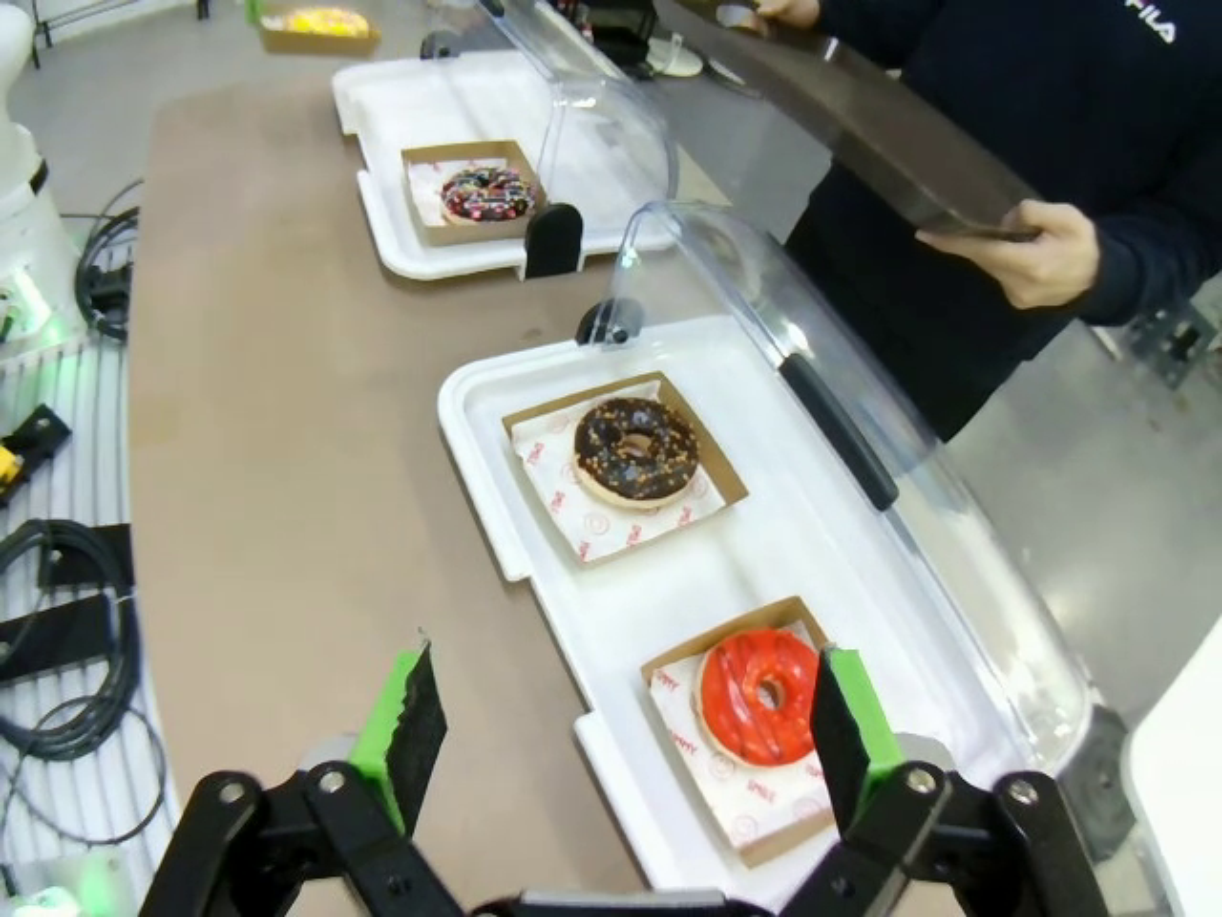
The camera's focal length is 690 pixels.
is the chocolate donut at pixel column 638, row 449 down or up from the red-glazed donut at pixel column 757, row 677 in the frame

up

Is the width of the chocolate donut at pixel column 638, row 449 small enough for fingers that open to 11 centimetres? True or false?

true

